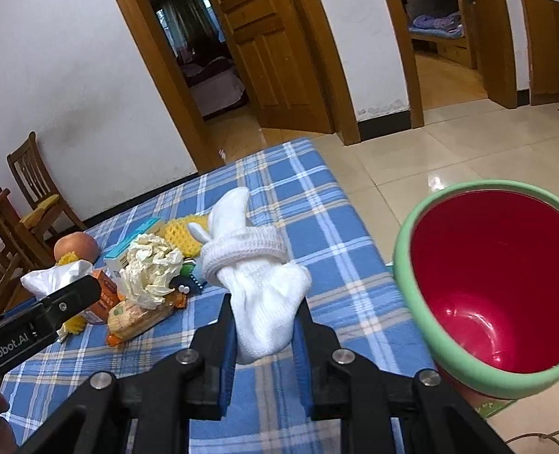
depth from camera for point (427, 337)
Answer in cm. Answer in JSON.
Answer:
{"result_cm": 18.2}
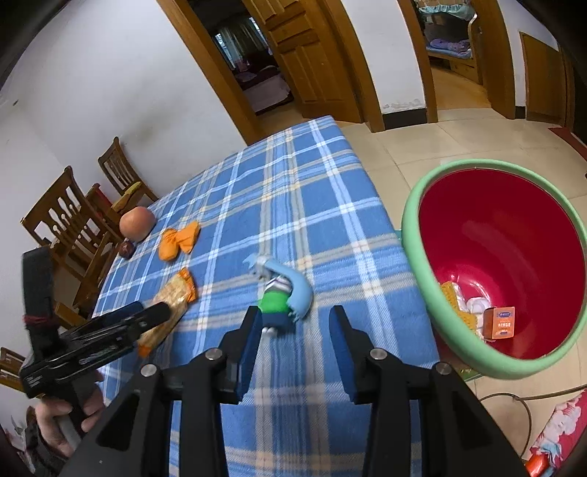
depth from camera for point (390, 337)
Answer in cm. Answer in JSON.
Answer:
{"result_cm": 12.5}
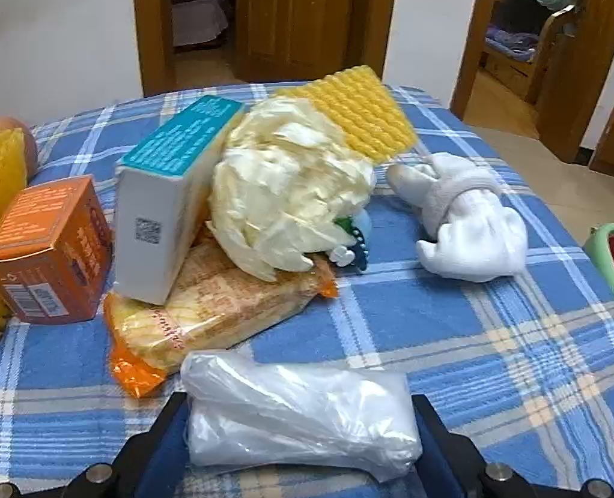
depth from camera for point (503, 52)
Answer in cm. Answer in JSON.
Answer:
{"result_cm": 302.0}
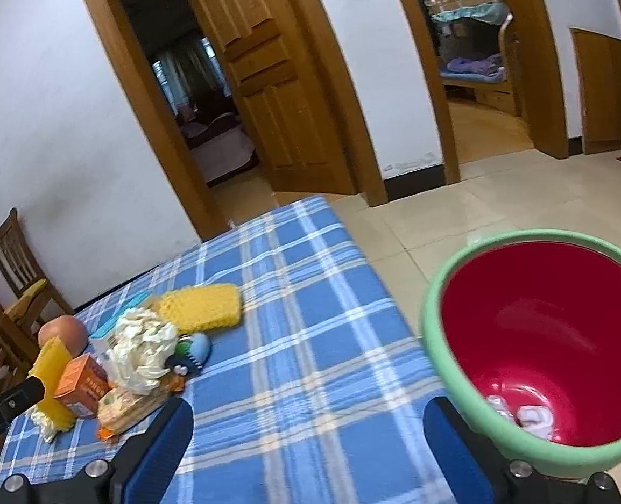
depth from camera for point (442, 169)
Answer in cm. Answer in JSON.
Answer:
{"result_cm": 164.1}
